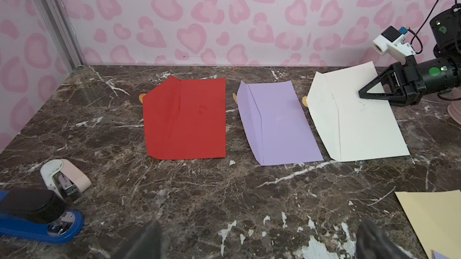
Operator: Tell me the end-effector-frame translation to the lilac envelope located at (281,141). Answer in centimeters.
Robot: right 4.5 cm, then down 16.6 cm, then forward 28.3 cm
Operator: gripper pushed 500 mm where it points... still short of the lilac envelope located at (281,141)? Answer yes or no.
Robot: no
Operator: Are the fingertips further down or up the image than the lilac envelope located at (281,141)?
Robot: down
